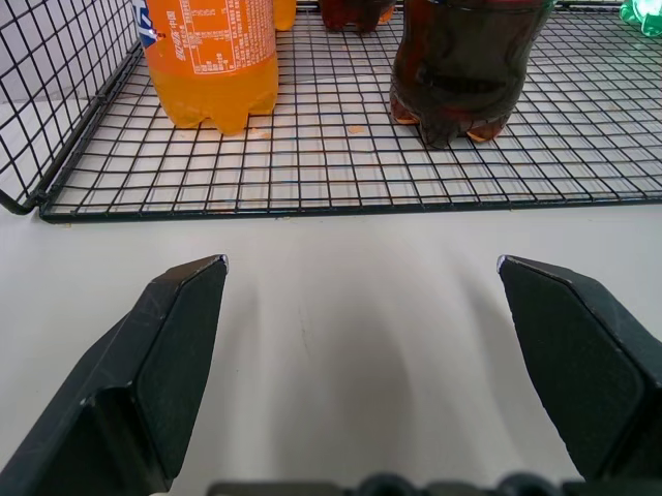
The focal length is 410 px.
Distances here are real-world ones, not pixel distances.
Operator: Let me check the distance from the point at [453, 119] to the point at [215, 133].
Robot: 12.2 centimeters
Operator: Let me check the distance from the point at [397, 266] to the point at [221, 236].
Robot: 6.9 centimeters
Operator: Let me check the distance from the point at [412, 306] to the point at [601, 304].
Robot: 7.1 centimeters
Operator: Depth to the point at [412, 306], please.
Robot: 13.8 centimeters
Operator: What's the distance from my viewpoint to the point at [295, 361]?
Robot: 12.4 centimeters
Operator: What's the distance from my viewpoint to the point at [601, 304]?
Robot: 7.1 centimeters
